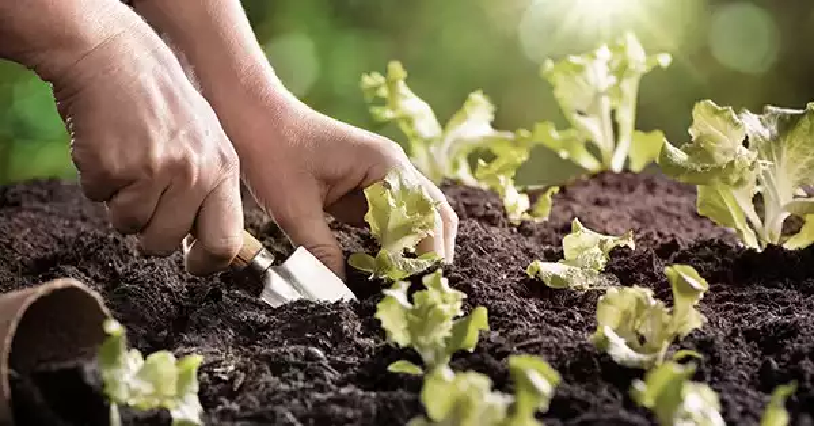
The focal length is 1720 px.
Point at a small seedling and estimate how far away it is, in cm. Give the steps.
Location: (603, 107)
Edge pixels: (594, 172), (611, 44)
Size in the image = √((611 - 594)² + (172 - 44)²) = 129 px
True size ≈ 11.3 cm
Depth = focal length × true size / size in the image = 1720 × 11.3 / 129 = 150.7 cm
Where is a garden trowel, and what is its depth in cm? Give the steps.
Location: (289, 274)
Edge pixels: (236, 257), (354, 297)
Size in the image = √((354 - 236)² + (297 - 257)²) = 125 px
True size ≈ 7.9 cm
Depth = focal length × true size / size in the image = 1720 × 7.9 / 125 = 108.7 cm
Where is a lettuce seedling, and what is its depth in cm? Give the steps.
Location: (428, 129)
Edge pixels: (362, 80), (474, 151)
Size in the image = √((474 - 362)² + (151 - 80)²) = 133 px
True size ≈ 11.5 cm
Depth = focal length × true size / size in the image = 1720 × 11.5 / 133 = 148.7 cm
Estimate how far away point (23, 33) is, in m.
0.990
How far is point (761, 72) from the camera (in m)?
1.995
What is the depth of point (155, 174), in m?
1.015
